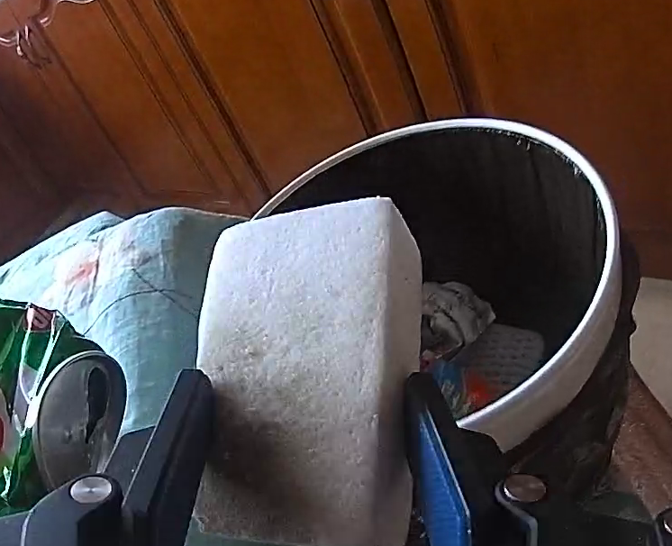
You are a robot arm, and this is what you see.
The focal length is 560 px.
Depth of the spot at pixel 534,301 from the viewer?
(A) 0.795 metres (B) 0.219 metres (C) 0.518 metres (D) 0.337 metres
(D)
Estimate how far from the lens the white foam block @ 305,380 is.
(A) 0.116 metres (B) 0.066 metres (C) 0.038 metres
(A)
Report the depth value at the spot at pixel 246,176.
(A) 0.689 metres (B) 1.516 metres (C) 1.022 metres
(C)
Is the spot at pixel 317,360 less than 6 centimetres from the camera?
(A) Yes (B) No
(B)
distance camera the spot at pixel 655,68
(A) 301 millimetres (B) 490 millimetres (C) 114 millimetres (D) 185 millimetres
(B)
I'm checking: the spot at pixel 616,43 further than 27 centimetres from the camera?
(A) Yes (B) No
(A)
